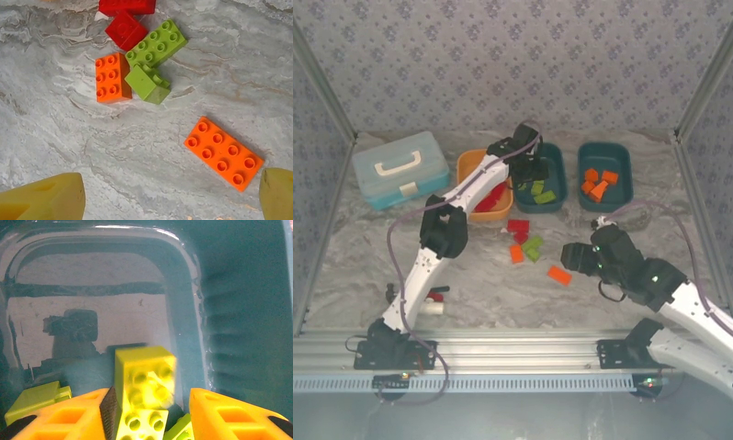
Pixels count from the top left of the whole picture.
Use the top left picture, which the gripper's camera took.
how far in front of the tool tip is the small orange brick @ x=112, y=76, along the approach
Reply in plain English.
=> It's 19.2 cm.
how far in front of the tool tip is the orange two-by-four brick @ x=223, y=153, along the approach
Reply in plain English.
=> 11.5 cm ahead.
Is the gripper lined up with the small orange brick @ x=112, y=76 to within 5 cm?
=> No.
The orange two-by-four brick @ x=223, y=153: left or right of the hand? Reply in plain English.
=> I'd say right.
